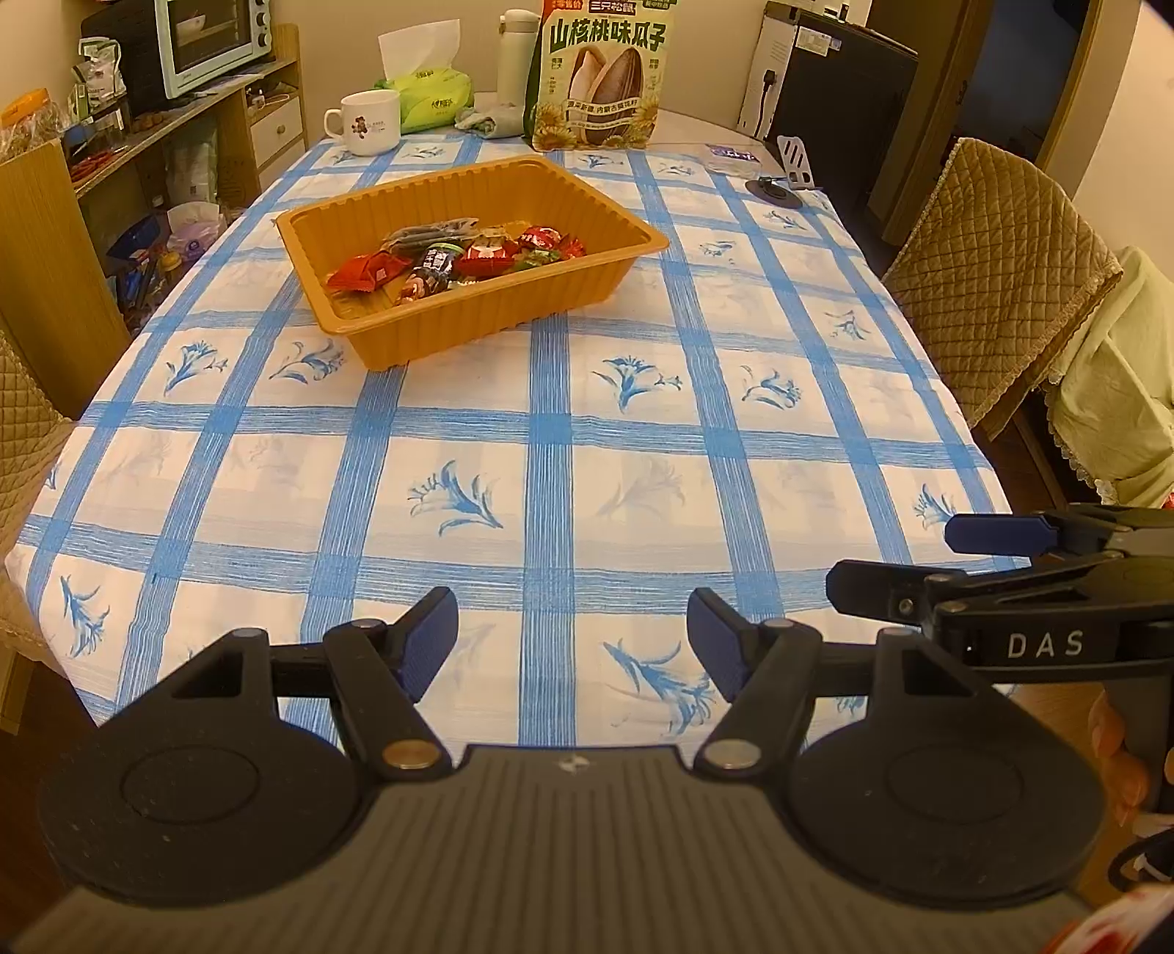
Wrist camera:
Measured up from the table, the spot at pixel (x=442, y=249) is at 24mm.
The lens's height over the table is 268mm.
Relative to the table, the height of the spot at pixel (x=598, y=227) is 42mm.
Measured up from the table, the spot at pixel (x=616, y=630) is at 0mm.
